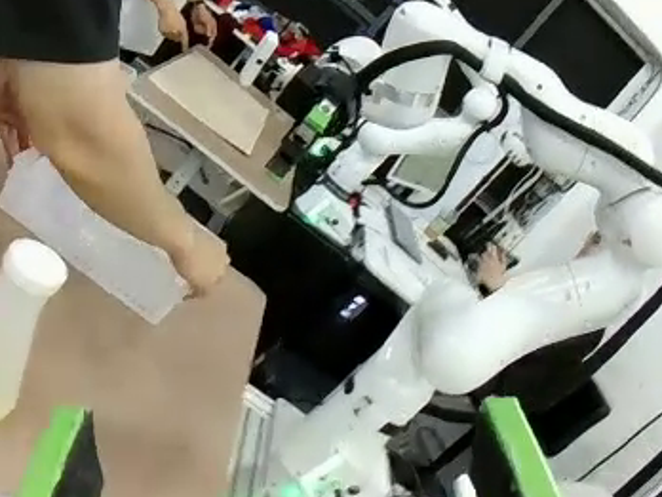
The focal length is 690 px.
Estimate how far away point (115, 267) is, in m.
0.86
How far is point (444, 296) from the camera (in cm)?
99.8
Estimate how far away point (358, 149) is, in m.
2.10
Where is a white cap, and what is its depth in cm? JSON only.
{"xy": [33, 263], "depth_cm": 52.5}
